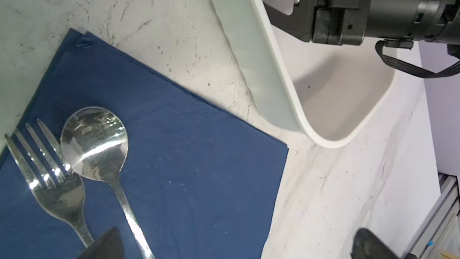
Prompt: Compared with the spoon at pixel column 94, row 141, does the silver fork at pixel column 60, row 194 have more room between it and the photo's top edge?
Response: yes

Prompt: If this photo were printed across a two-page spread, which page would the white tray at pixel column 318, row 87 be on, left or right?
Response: right

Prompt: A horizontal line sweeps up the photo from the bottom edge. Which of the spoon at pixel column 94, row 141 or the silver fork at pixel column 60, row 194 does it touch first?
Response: the silver fork

